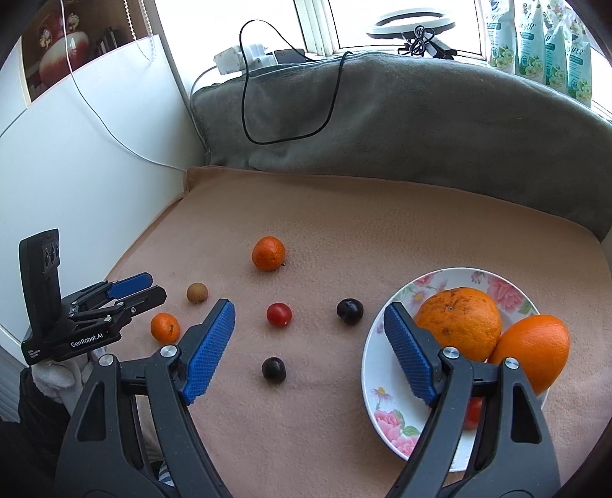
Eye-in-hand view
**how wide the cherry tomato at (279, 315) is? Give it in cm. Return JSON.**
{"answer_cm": 2.5}

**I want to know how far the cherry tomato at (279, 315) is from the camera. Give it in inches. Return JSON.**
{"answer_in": 8.5}

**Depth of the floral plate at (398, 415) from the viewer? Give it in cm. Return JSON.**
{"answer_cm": 12.5}

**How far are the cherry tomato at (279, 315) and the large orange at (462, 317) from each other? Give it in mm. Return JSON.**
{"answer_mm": 159}

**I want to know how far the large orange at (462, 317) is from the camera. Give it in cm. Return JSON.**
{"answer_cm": 12.6}

